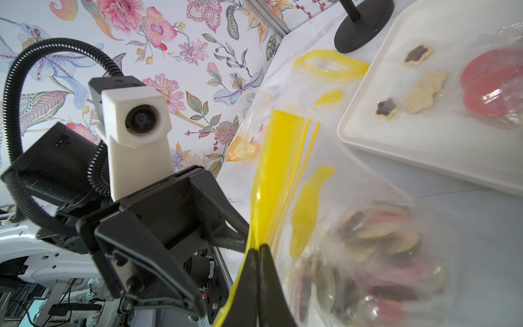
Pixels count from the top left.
Which way — right or left — should the gripper move to line up with the ziploc bag at pixel 320,85?
A) left
B) right
=> B)
where is the black stand at pixel 367,18 relative to the ziploc bag at pixel 320,85 in camera left/right, up/down, forward/back terms?
A) 7.0 centimeters to the right, 9.8 centimeters up and 5.9 centimeters back
B) 7.0 centimeters to the right, 9.8 centimeters down and 5.9 centimeters back
C) 7.0 centimeters to the left, 9.8 centimeters up and 5.9 centimeters back
D) 7.0 centimeters to the left, 9.8 centimeters down and 5.9 centimeters back
=> A)
Judging by the image, which way, down or up, should the white tray at pixel 451,144 go to reach the ziploc bag at pixel 320,85?
A) up
B) down
=> A)
left or right: which way does the white tray at pixel 451,144 go to reach the ziploc bag at pixel 320,85?
A) right
B) left
=> B)
Does a forward move of 9 centimeters take the gripper's fingertips past the white tray at pixel 451,144?
A) No
B) Yes
=> A)
